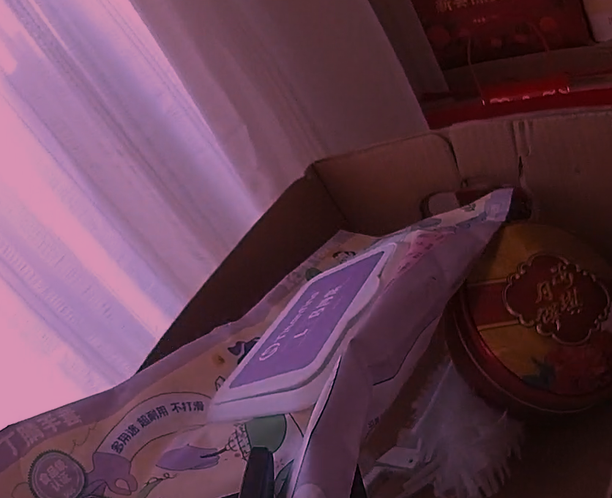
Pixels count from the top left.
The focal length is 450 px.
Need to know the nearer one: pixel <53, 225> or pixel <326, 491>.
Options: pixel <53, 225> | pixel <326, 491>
pixel <326, 491>
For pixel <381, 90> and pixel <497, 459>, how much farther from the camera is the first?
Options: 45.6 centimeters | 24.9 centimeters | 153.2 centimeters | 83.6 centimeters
24.9 centimeters
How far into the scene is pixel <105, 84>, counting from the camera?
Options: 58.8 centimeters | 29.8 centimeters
29.8 centimeters
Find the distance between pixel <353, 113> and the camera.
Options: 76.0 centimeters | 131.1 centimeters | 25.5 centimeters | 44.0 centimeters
44.0 centimeters
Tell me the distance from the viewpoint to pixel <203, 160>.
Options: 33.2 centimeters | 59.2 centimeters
33.2 centimeters
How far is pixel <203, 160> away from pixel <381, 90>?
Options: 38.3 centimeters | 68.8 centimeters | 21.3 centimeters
21.3 centimeters
